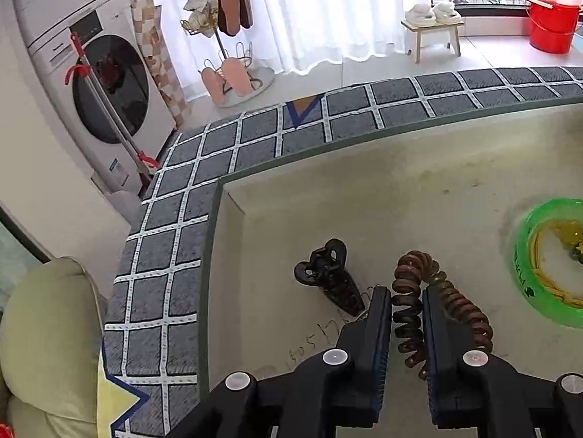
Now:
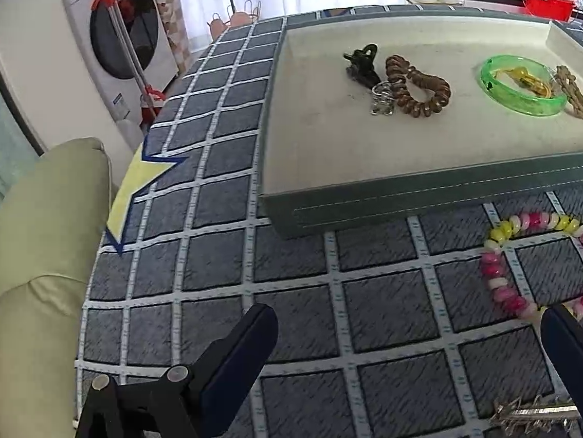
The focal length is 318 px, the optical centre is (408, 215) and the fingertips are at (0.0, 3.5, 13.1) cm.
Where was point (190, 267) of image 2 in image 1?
out of view
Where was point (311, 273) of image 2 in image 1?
out of view
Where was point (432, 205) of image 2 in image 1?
out of view
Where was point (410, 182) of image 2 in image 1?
out of view
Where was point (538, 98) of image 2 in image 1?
out of view
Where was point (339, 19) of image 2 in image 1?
[298, 154]
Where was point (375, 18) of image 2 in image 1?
[352, 146]
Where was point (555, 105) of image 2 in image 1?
out of view
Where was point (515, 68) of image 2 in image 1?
[565, 222]
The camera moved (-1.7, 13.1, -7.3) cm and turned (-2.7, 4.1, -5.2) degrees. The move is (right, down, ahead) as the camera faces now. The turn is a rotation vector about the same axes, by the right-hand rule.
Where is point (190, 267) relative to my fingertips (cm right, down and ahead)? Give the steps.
Same point in image 1: out of view, so can't triangulate
Depth by eye ≈ 13.9 cm
Right of the camera ≈ -11.6 cm
Down from the camera ≈ 2.8 cm
From the fingertips = (right, down, depth) − fingertips = (-11.6, 2.8, 13.9) − (0.0, 3.5, 13.1) = (-11.6, -0.7, 0.8) cm
Is that point where the fingertips would close? no
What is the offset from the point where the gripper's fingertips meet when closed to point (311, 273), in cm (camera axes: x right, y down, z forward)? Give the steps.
Same point in image 1: out of view, so can't triangulate
Depth by eye ≈ 14.3 cm
Right of the camera ≈ -4.5 cm
Down from the camera ≈ 2.7 cm
From the fingertips = (right, down, depth) − fingertips = (-4.5, 2.7, 14.3) − (0.0, 3.5, 13.1) = (-4.5, -0.8, 1.2) cm
Is that point where the fingertips would close? maybe
